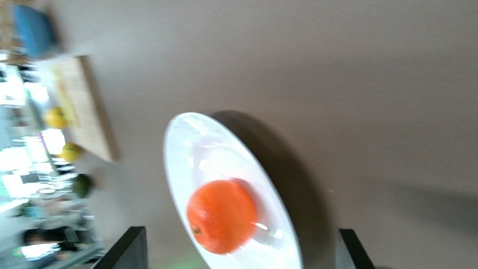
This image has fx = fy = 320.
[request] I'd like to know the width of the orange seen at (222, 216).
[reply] about 6.5 centimetres
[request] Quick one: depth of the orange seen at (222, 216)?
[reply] about 30.6 centimetres
